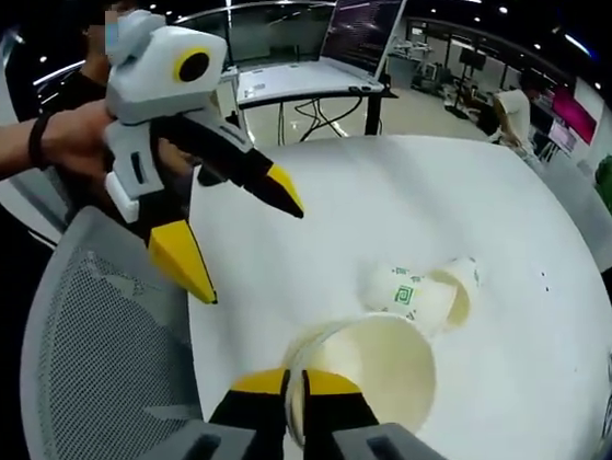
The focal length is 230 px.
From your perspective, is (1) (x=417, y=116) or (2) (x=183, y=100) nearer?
(2) (x=183, y=100)

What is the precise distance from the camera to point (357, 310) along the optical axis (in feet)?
0.81

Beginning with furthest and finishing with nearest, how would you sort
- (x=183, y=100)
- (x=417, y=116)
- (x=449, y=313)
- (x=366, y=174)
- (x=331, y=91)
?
1. (x=417, y=116)
2. (x=366, y=174)
3. (x=331, y=91)
4. (x=449, y=313)
5. (x=183, y=100)

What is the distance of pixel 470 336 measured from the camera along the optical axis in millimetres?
216

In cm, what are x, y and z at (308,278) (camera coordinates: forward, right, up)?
(27.5, 0.3, -5.9)

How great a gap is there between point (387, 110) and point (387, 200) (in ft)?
9.22

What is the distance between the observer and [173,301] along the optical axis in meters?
0.25

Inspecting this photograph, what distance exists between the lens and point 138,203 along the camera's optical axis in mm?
100

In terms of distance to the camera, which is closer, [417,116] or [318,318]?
[318,318]

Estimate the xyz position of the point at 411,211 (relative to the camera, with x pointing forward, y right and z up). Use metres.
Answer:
(0.356, 0.175, 0.034)

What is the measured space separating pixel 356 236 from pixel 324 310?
120 millimetres

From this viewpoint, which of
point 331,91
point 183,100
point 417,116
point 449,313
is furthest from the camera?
point 417,116

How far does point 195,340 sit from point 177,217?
0.18 meters

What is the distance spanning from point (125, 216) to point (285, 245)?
22.3 centimetres

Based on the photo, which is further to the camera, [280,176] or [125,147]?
[280,176]

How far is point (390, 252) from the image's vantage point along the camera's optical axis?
302mm

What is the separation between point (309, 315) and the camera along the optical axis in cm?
24.3

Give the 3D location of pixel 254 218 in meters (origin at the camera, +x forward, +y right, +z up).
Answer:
(0.344, -0.078, 0.018)

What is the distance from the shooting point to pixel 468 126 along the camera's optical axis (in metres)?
2.67

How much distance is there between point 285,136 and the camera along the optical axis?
6.580 feet

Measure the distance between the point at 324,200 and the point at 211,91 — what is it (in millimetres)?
251

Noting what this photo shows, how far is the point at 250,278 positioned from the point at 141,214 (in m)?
0.19

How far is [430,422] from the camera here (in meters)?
0.15
